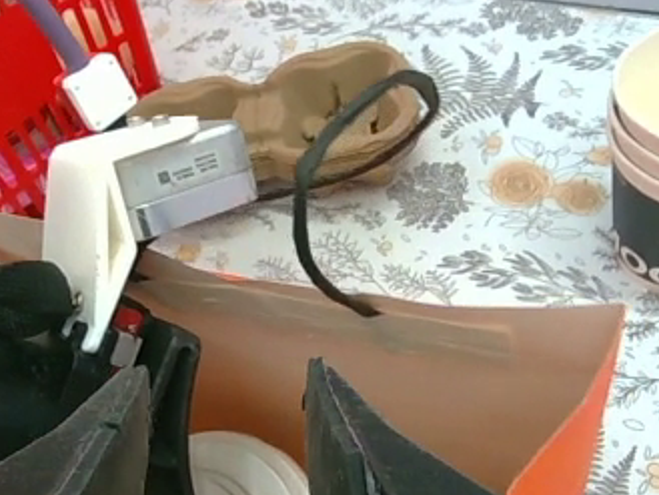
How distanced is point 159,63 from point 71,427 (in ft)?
2.144

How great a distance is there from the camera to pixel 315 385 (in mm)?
135

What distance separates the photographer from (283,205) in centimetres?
58.7

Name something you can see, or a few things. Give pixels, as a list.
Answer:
- bag (433, 377)

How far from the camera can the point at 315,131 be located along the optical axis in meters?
0.583

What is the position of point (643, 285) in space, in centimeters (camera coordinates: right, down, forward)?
(18.7, 2.4, 49.6)

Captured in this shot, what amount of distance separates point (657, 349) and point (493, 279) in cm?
10.2

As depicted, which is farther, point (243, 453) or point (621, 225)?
point (621, 225)

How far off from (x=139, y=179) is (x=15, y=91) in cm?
35.2

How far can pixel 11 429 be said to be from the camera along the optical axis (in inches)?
7.57

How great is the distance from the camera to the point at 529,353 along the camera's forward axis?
207 millimetres

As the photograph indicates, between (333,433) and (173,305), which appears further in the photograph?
(173,305)

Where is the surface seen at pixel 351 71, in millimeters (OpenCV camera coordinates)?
(14, -125, 572)

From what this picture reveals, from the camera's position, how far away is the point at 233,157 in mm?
225

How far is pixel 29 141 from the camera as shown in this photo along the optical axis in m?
0.543

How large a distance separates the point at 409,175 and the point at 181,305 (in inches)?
13.91

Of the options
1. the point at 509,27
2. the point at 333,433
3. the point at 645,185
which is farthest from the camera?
the point at 509,27

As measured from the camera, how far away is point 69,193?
21.5 cm
